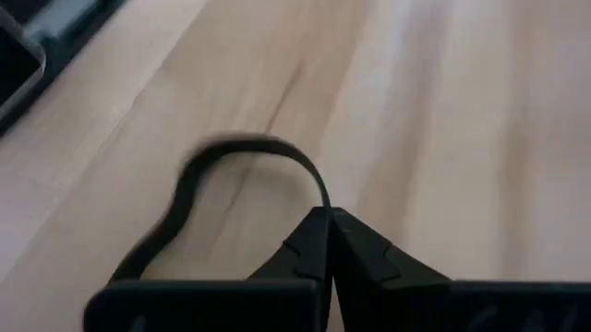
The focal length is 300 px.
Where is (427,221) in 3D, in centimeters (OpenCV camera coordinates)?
(5.5, 2.3, 12.7)

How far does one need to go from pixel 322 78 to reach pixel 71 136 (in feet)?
0.41

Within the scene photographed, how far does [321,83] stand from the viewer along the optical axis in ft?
0.52

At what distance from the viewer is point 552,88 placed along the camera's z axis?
16.1 centimetres

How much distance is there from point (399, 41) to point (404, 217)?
4.15 inches

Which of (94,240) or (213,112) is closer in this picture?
(94,240)

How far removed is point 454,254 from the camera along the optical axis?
122 mm

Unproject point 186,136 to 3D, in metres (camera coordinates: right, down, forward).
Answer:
(-0.052, -0.015, 0.141)

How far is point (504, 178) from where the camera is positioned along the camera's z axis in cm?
13.7

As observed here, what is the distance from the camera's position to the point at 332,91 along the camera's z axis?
6.12 inches

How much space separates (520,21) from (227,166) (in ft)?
0.65

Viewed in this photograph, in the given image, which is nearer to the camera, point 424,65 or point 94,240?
point 94,240

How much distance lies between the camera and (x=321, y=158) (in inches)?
5.46

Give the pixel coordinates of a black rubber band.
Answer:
(307, 160)

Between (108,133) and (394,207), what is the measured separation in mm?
136

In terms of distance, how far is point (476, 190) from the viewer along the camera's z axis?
134mm

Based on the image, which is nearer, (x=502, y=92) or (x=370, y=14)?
(x=502, y=92)

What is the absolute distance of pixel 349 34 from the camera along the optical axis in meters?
0.17
